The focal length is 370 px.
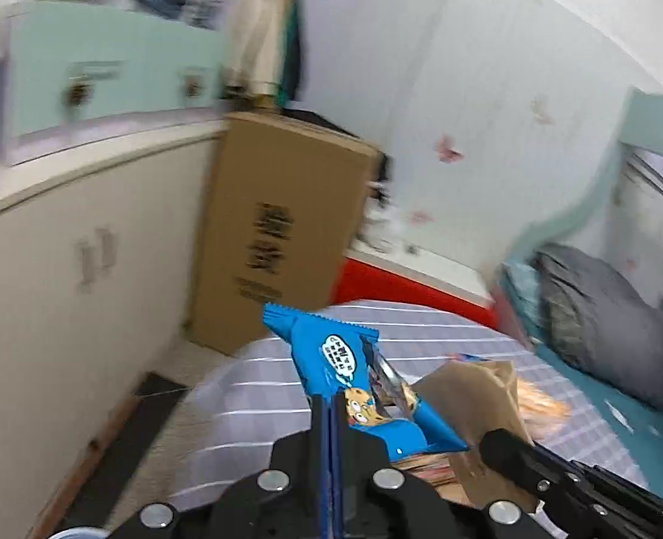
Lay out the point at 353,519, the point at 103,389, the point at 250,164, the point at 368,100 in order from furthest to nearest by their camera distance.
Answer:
the point at 368,100
the point at 250,164
the point at 103,389
the point at 353,519

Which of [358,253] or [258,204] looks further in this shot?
[358,253]

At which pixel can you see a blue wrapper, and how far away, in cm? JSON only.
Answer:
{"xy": [352, 380], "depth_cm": 15.0}

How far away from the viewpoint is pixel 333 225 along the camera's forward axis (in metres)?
1.067

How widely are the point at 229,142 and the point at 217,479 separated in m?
0.945

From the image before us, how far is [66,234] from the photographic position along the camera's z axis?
53.3 cm

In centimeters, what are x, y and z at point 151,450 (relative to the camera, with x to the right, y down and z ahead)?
(-51.5, 50.2, 87.8)

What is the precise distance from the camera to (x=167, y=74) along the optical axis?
0.774 metres

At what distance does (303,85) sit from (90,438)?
4.947ft

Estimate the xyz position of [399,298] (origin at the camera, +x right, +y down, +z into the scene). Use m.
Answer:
(0.278, 0.115, 1.507)

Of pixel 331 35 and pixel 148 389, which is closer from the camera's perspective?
pixel 148 389

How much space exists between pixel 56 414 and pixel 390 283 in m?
1.247

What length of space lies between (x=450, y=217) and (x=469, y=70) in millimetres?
712

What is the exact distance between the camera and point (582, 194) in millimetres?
1521

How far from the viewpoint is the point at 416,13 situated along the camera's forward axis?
133.0cm

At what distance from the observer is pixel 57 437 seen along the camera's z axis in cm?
60.7

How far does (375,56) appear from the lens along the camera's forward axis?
1.447m

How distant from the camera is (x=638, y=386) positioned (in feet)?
3.598
